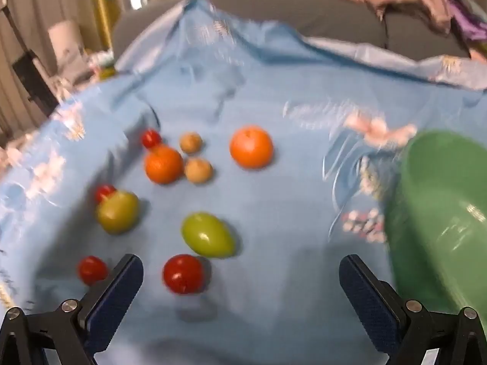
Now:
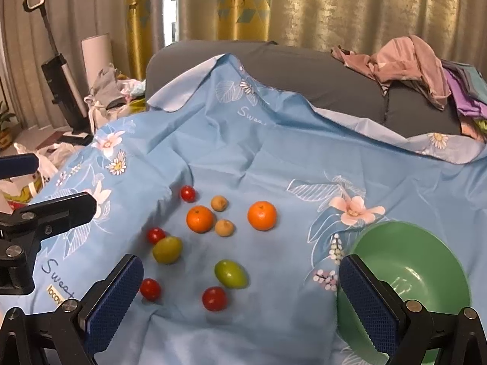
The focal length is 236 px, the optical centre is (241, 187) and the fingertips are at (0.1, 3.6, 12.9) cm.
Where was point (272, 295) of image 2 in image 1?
[281, 263]
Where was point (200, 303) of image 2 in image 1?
[161, 283]
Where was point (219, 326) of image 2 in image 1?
[196, 318]
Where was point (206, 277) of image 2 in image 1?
[172, 244]
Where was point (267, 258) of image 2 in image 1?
[265, 206]
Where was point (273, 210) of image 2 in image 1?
[266, 137]
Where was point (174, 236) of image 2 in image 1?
[127, 192]
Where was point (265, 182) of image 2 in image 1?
[253, 109]
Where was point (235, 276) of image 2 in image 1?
[214, 237]
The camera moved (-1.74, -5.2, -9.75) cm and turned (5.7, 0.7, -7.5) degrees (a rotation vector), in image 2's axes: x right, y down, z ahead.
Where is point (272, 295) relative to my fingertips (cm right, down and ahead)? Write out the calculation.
Match in image 1: (281, 263)
Lens distortion: small
With the camera's turn undone = (281, 263) rotated by (-5.7, -0.7, 7.5) degrees = (267, 294)
Parallax in x = 267 - 272 = -5 px, too small to triangulate
Estimated depth ~ 24.9 cm
Right of the camera ~ 3.5 cm
Down from the camera ~ 12.3 cm
Offset = (right, down, depth) - fingertips = (3.5, 12.3, 24.9) - (0.1, 3.6, 12.9) = (3.4, 8.7, 12.0) cm
Would the fingertips close on that exact spot? no
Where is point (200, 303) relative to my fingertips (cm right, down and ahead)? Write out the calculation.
Match in image 1: (161, 283)
Lens distortion: large, but it mostly cancels out here
With the camera's turn undone = (161, 283) rotated by (-5.7, -0.7, 7.5) degrees = (140, 300)
Parallax in x = 140 - 200 = -60 px
Pixels from centre = 140 - 241 = -101 px
Depth = (focal length * move right - pixels from centre * move ahead) / parallax = (236 * (-1.74) - (-101) * (-9.75)) / (-60) = (-410.64 - 984.75) / (-60) = -1395.39 / (-60) = 23.3 cm
Right of the camera ~ -4.5 cm
Down from the camera ~ 12.6 cm
Offset = (right, down, depth) - fingertips = (-4.5, 12.6, 23.3) - (0.1, 3.6, 12.9) = (-4.6, 9.0, 10.4) cm
Would the fingertips close on that exact spot? no
